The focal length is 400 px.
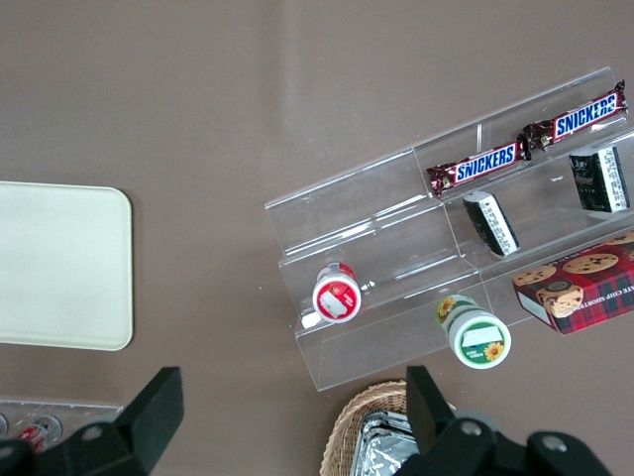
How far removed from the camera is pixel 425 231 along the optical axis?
57.7 centimetres

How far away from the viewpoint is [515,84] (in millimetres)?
547

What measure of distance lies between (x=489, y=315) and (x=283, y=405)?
15.89 inches

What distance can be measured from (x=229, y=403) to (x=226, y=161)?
380 mm

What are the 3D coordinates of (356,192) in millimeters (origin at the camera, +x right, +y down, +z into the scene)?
(48, -61, 569)

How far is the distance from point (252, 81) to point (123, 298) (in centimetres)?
38.3

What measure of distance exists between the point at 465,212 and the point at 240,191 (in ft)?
1.072

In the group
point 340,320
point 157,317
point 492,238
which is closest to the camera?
point 340,320

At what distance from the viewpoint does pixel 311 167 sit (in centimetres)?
57.0

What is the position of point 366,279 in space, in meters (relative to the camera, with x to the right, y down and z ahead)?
(0.064, 0.066, 0.588)

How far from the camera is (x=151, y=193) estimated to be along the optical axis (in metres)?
0.589

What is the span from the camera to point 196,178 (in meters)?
0.581

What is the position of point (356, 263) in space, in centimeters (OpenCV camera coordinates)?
(4.9, 4.2, 58.2)

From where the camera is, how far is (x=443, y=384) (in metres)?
0.612

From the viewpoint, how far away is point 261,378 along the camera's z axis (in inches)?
24.46

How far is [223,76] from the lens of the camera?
1.834ft

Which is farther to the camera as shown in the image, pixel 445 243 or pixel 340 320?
pixel 445 243

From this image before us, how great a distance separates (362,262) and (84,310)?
17.31 inches

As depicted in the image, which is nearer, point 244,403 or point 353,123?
point 353,123

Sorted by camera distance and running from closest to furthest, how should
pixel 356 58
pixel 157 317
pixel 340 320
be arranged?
pixel 340 320, pixel 356 58, pixel 157 317

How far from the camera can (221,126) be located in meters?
0.569

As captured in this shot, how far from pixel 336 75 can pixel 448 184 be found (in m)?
0.219

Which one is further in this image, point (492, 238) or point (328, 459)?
point (328, 459)
